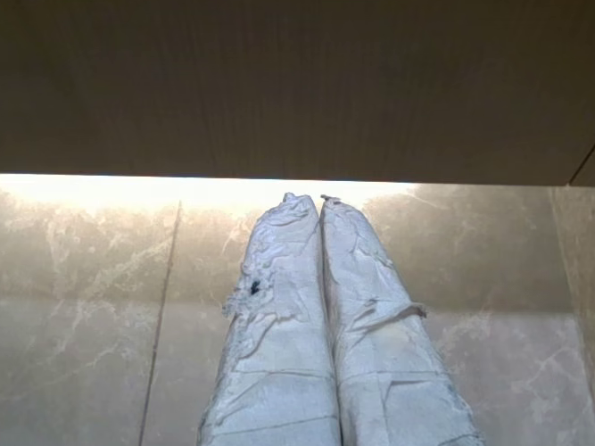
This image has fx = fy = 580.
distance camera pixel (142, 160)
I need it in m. About 0.639 m.
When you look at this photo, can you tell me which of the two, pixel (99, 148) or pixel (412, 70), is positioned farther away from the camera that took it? Pixel (99, 148).
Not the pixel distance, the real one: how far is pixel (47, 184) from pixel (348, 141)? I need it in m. About 0.545 m.
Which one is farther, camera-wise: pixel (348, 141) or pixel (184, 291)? Pixel (184, 291).
